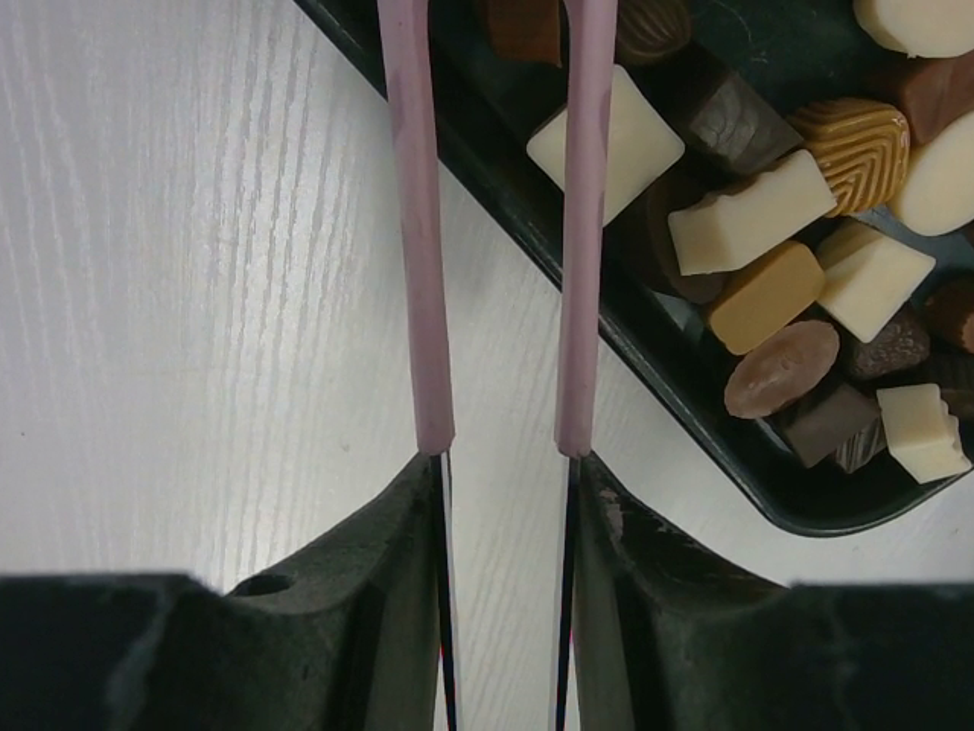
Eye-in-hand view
the black tray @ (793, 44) distance (gripper tips): 0.120 m
